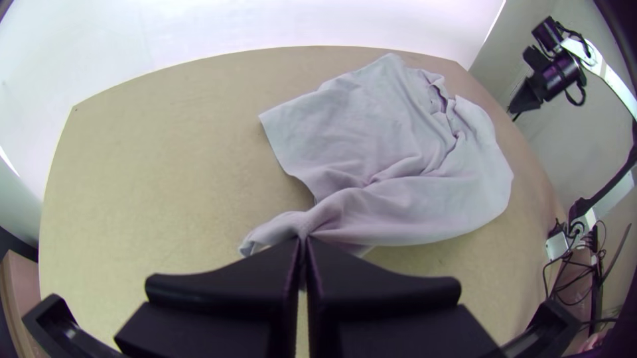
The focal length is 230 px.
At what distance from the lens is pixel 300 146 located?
0.969 ft

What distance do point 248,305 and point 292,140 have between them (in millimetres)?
271

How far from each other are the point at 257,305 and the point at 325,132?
0.29 m

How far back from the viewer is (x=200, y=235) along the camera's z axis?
220mm

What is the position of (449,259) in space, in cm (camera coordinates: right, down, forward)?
(19.0, 10.2, 24.3)

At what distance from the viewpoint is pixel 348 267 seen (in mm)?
63

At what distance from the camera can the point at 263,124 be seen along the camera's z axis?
300mm

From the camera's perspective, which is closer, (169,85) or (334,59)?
(169,85)

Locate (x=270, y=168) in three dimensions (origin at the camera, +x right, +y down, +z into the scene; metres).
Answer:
(-0.041, -0.016, 0.276)

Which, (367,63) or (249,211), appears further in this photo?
(367,63)

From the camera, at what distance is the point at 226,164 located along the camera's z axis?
27.0cm

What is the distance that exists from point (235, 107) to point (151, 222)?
0.20 m

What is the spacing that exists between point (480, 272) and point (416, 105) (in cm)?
29.6

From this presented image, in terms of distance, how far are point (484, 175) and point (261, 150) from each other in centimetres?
37.4

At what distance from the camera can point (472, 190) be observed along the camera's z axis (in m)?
0.28

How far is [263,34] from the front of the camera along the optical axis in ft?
1.40

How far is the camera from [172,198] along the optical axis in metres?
0.24

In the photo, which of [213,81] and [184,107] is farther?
[213,81]

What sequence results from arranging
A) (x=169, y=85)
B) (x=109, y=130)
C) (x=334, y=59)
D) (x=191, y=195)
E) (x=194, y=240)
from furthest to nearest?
(x=334, y=59) > (x=169, y=85) > (x=109, y=130) > (x=191, y=195) > (x=194, y=240)

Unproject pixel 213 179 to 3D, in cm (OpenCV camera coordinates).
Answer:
(-10.7, -0.3, 25.7)

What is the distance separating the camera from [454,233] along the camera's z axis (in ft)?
0.81

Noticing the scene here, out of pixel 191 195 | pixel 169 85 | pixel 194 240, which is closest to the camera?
pixel 194 240

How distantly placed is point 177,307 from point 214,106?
13.14 inches
